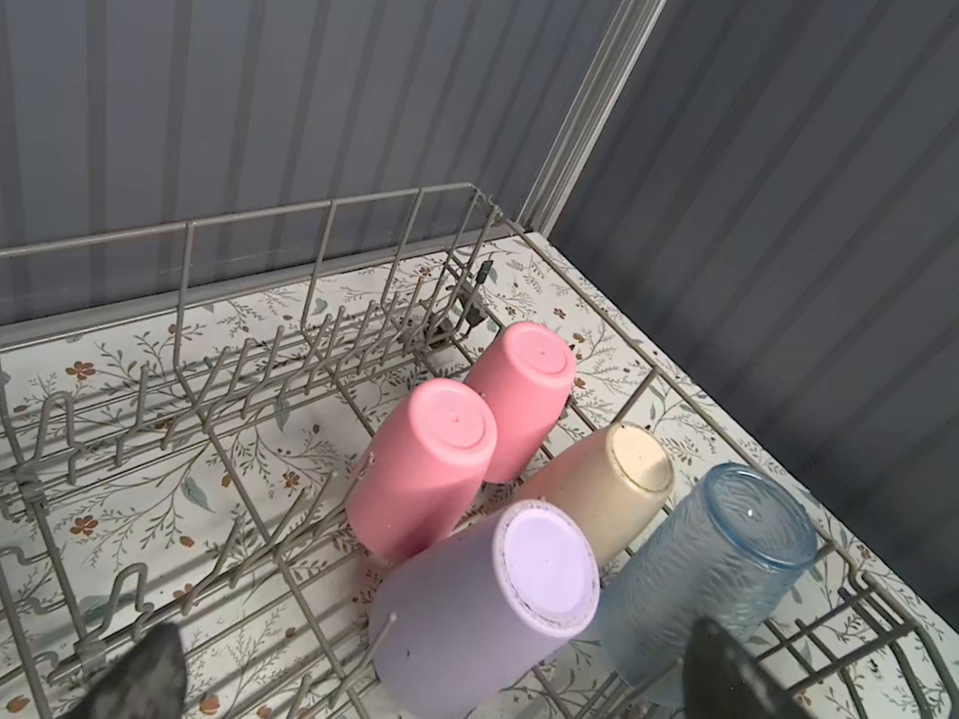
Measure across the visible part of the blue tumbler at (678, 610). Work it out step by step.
Real size ≈ 15.2 cm
Endpoints: (621, 676), (784, 490)
Size in pixels = √((784 - 621)² + (676 - 490)²) = 247 px
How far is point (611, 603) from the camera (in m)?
0.409
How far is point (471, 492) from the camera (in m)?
0.363
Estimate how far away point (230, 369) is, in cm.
52.4
